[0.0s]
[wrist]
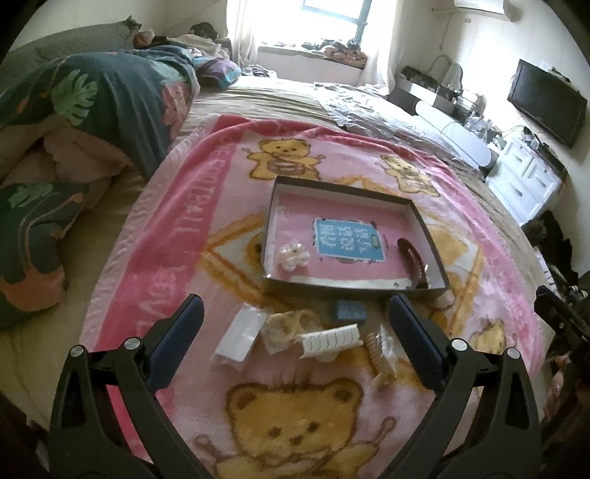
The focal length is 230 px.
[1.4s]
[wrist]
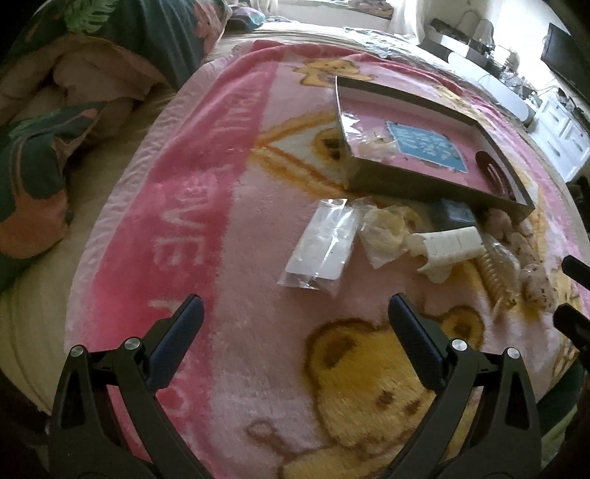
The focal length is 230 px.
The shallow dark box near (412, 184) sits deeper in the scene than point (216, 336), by 2.1 inches.
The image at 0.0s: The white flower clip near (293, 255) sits 12.2 inches from the camera.
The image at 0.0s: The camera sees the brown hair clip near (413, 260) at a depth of 13.7 inches.
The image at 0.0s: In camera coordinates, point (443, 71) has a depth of 79.0 inches.
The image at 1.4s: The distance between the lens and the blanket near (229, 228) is 7.1 inches.
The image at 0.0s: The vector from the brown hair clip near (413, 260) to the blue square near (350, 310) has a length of 6.4 inches.
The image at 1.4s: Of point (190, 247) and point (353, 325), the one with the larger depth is point (190, 247).
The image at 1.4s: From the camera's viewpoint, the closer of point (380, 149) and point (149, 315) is point (149, 315).
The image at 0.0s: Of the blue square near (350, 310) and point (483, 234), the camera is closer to the blue square near (350, 310).
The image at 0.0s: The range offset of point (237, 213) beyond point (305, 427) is 8.3 inches.
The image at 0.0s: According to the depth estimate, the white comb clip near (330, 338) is 9.1 inches from the camera.
